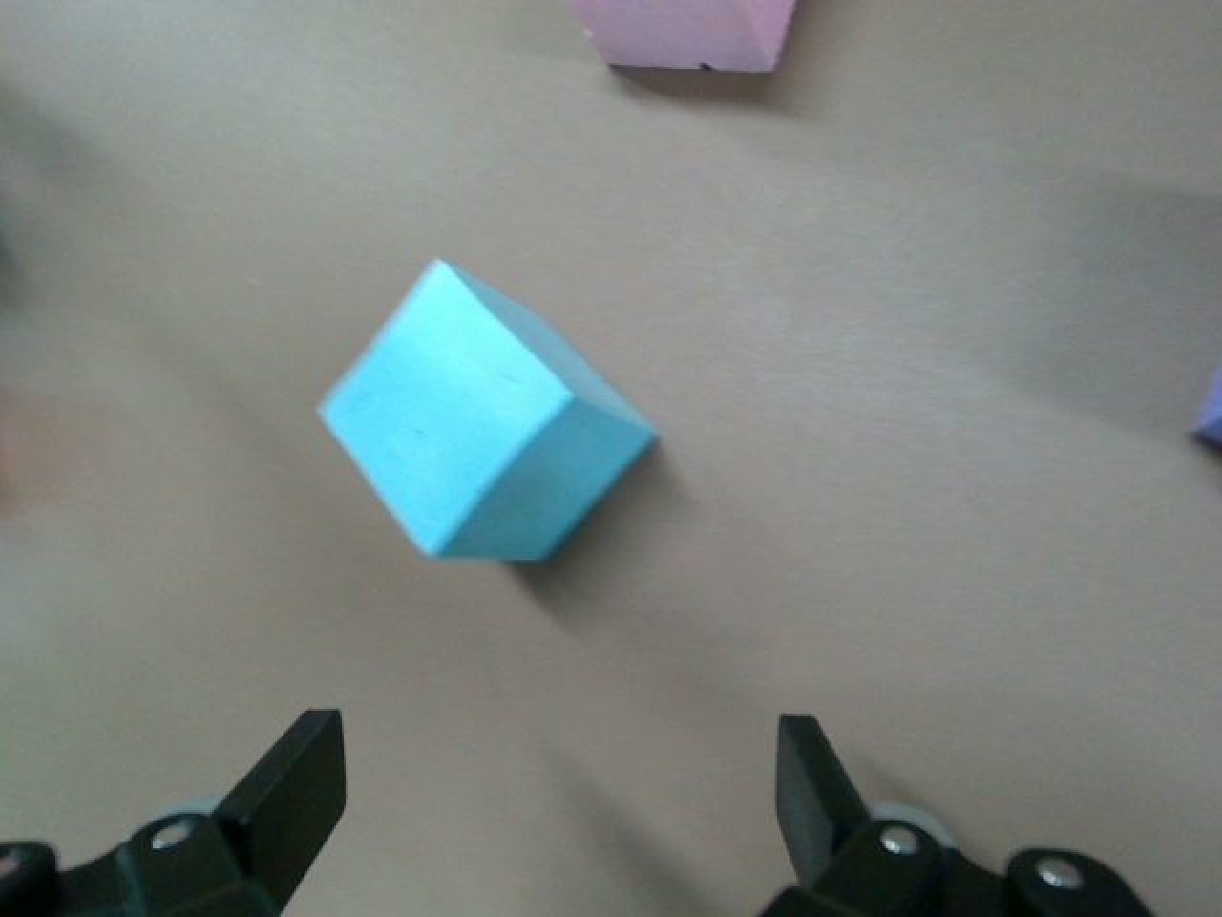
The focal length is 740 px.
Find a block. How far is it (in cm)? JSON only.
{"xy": [485, 434], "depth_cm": 19.5}
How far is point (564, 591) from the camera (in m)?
0.248
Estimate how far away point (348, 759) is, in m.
0.276
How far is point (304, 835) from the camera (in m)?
0.131
